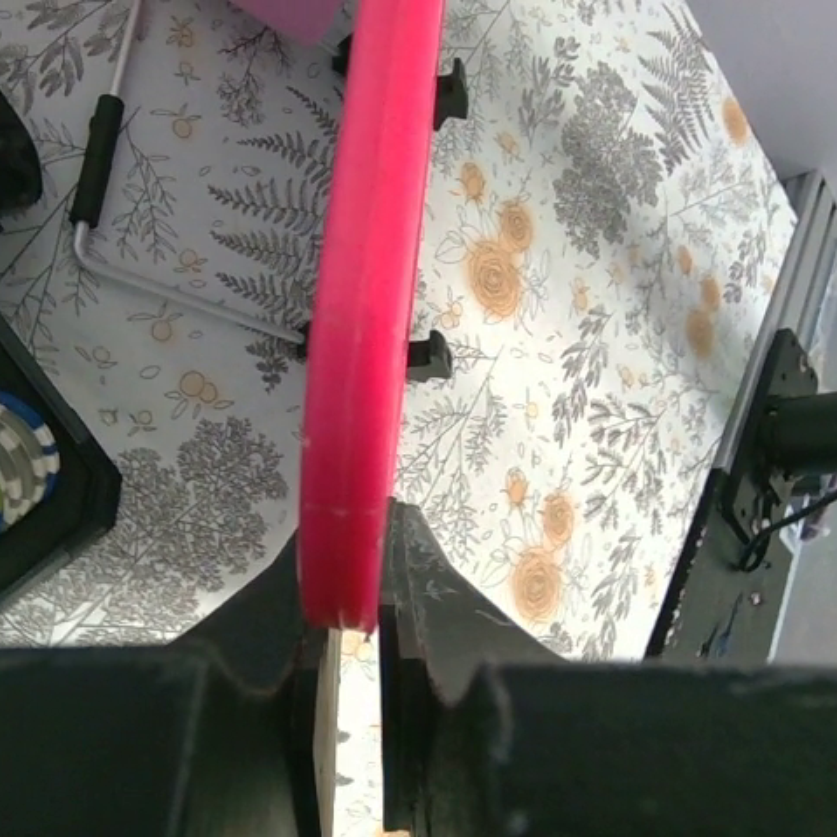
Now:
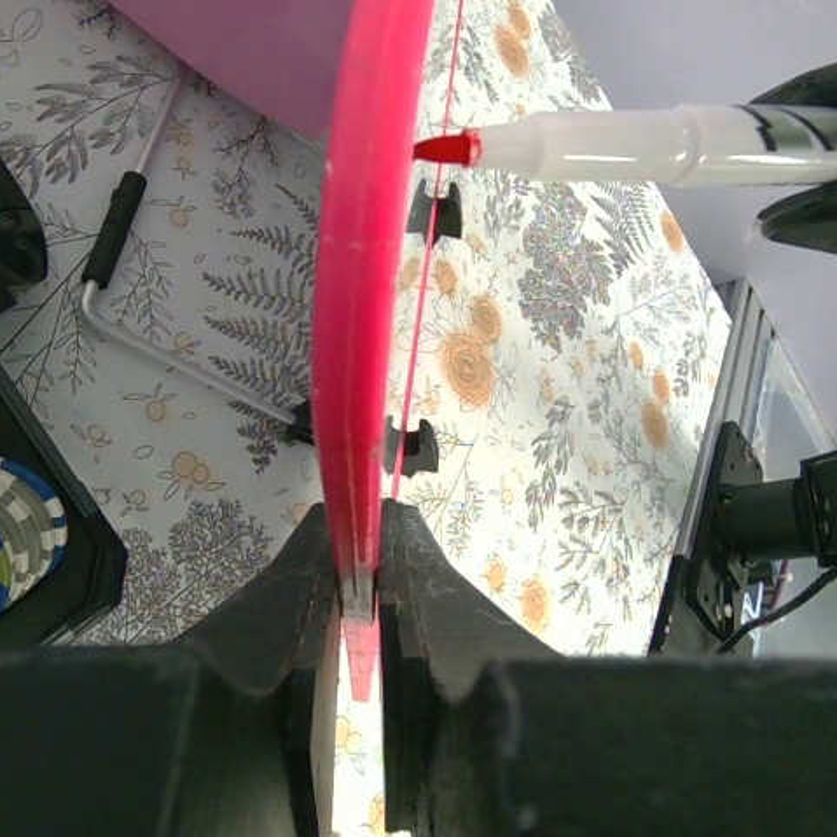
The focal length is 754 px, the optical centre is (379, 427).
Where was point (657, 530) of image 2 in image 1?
[696, 443]
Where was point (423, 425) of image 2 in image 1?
[436, 336]
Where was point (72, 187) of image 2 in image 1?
[68, 100]
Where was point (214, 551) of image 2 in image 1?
[223, 469]
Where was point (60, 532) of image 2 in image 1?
[52, 459]
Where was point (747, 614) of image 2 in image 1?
[787, 528]
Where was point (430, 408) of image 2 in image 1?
[451, 320]
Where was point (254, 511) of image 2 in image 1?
[264, 428]
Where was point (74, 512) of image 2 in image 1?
[66, 440]
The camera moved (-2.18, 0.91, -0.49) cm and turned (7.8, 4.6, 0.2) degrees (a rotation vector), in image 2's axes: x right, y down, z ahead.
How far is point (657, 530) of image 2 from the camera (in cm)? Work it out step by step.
In image 1: (696, 443)
Lens distortion: small
Corrected for the turn = (696, 443) rotated by (-7.8, -4.6, -0.2) degrees = (630, 544)
Parallax in x = 630 - 657 = -27 px
Pixels from centre = 630 - 379 = 251 px
Depth = (focal length × move right - pixels from centre × move ahead) / parallax = (754 × (-2.18) - 251 × (-0.49)) / (-27) = (-1643.72 - (-122.99)) / (-27) = -1520.73 / (-27) = 56.3 cm
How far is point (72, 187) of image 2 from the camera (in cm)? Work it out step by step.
In image 1: (68, 100)
Lens distortion: small
Corrected for the turn = (68, 100) rotated by (-7.8, -4.6, -0.2) degrees = (11, 208)
Parallax in x = 11 - 72 = -61 px
Pixels from centre = 11 - 379 = -368 px
Depth = (focal length × move right - pixels from centre × move ahead) / parallax = (754 × (-2.18) - (-368) × (-0.49)) / (-61) = (-1643.72 - 180.32) / (-61) = -1824.04 / (-61) = 29.9 cm
